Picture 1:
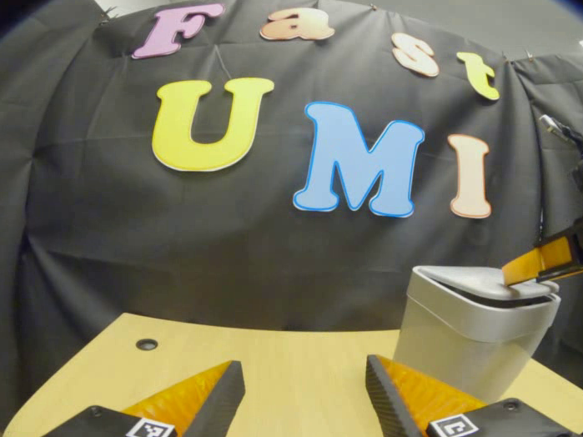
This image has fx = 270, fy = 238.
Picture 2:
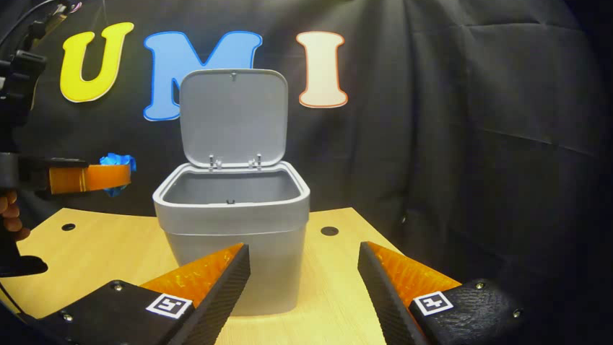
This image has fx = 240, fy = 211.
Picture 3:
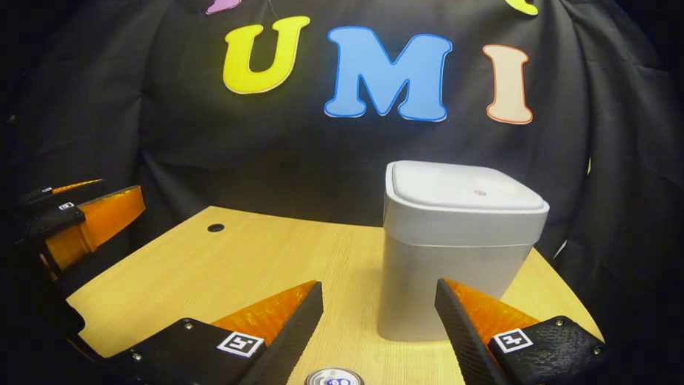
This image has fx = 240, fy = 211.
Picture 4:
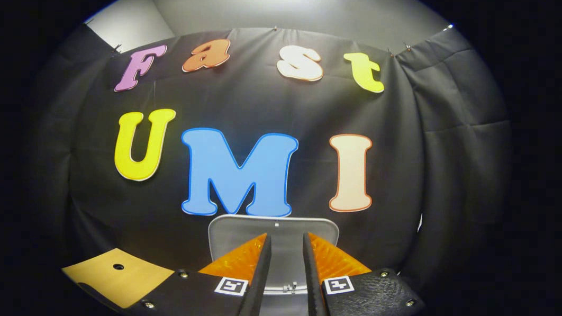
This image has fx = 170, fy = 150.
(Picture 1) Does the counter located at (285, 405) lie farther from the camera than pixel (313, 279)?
No.
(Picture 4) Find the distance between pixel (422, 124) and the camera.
55.0 cm.
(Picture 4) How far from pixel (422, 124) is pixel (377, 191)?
42.6 cm.
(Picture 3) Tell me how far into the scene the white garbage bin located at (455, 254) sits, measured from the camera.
20.7 cm.
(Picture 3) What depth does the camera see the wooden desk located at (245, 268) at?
46.9 cm.
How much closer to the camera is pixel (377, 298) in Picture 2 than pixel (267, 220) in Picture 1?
54.6 cm.
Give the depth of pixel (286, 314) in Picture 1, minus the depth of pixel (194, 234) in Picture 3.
10.6 cm.
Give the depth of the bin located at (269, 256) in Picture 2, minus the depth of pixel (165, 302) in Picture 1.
-34.9 cm.
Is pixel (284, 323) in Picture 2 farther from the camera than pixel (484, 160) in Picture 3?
No.
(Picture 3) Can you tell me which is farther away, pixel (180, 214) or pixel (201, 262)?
Pixel (180, 214).
